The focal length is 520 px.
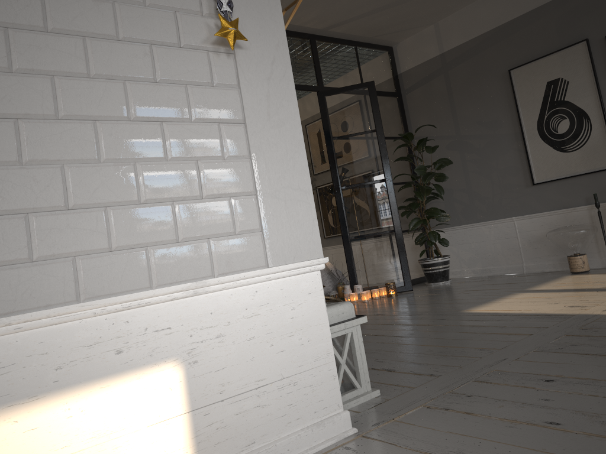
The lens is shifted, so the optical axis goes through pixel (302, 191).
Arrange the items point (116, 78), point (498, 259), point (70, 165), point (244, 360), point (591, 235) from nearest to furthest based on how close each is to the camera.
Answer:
point (70, 165), point (116, 78), point (244, 360), point (591, 235), point (498, 259)

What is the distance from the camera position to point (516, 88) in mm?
5443

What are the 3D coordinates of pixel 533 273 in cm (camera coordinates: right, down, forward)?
(234, 84, 531)

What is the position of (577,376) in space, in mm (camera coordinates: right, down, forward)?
(1024, 693, 1954)

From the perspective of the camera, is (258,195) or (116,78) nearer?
(116,78)

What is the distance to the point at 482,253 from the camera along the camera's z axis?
591 cm

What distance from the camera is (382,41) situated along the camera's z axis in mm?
6490

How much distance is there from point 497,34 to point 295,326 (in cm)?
489

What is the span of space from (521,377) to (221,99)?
5.14 ft

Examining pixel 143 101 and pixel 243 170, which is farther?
pixel 243 170

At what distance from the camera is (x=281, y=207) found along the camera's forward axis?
68.6 inches

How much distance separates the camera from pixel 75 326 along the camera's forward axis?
1.32 m

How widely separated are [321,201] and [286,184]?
625cm

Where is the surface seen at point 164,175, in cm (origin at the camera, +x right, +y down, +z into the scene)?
(-40, -5, 151)

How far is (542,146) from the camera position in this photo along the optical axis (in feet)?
17.3

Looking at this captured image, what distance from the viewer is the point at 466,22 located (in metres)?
5.88

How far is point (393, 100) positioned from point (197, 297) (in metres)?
5.43

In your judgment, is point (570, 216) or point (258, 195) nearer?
point (258, 195)

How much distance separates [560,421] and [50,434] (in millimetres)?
1421

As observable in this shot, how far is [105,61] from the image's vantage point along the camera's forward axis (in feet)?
4.81

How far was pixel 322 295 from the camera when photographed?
5.94 feet

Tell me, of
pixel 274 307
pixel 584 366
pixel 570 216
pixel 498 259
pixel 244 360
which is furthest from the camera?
pixel 498 259

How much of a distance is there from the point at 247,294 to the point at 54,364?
571 mm
